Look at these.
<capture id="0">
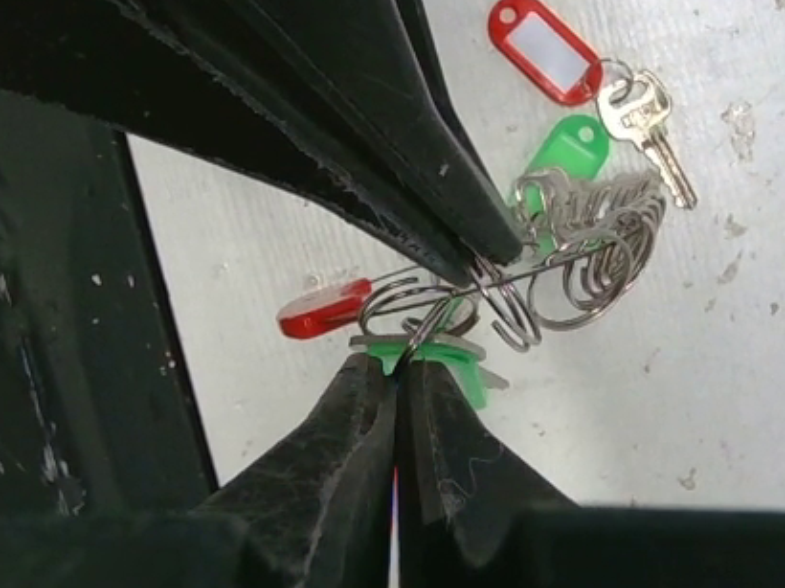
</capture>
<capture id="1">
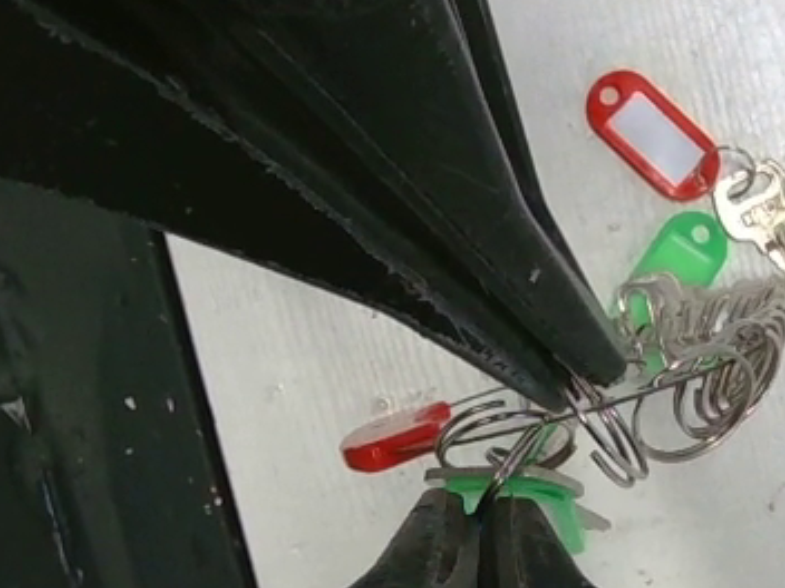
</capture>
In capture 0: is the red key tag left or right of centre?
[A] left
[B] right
B

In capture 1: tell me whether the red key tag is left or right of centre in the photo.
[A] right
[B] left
A

